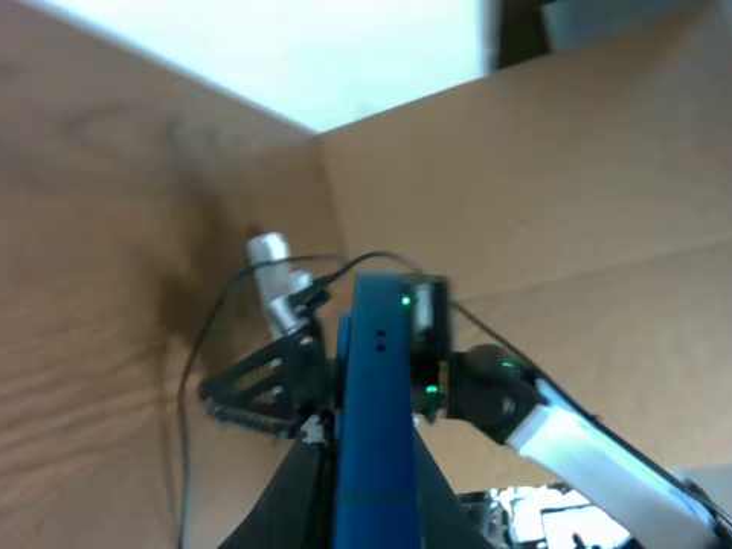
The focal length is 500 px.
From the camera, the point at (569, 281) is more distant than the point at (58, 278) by 58.7 centimeters.
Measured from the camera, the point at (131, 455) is 37.7 centimeters away.
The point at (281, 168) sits 82.0 centimeters from the camera.
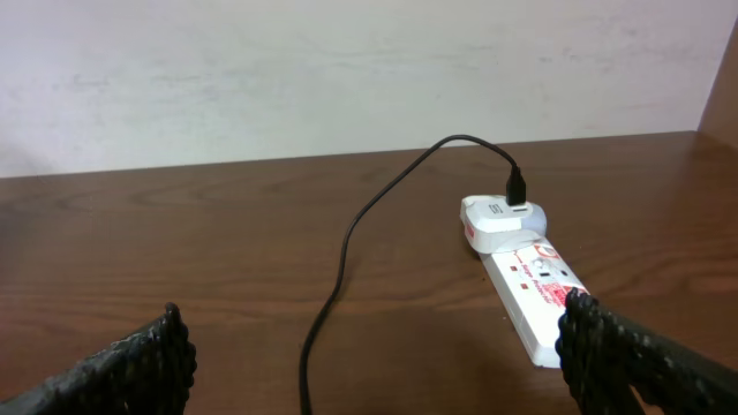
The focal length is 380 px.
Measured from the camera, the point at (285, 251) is 40.2 centimeters away.
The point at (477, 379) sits 26.0 centimeters from the camera.
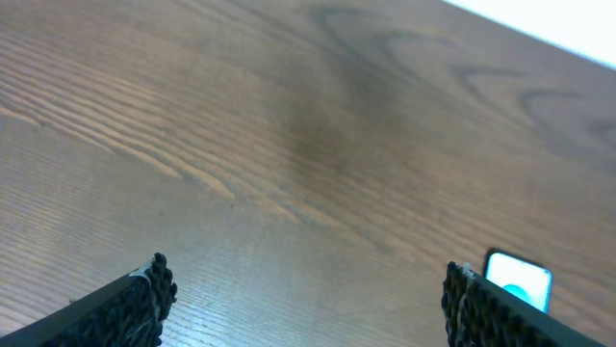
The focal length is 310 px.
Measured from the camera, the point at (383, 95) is 38.2 centimeters away.
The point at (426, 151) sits 37.2 centimeters from the camera.
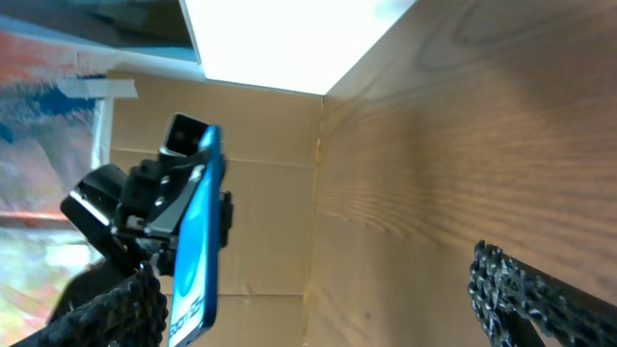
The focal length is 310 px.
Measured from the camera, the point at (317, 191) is 93.2 centimeters away.
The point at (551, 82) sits 24.2 centimeters from the camera.
